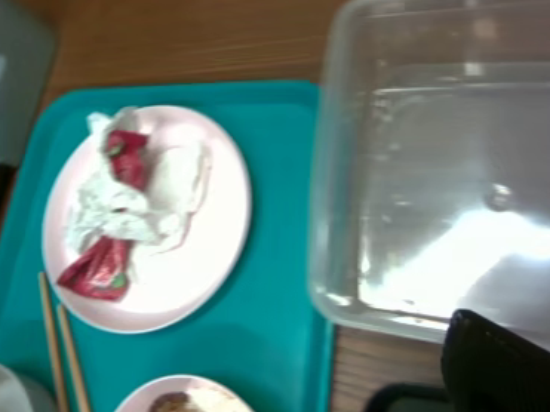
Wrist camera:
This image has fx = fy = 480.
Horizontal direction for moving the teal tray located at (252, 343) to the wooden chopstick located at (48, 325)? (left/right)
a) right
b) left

b)

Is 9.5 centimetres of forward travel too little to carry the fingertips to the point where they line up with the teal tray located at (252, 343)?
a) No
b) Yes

b)

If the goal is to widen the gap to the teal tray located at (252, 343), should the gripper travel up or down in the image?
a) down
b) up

b)

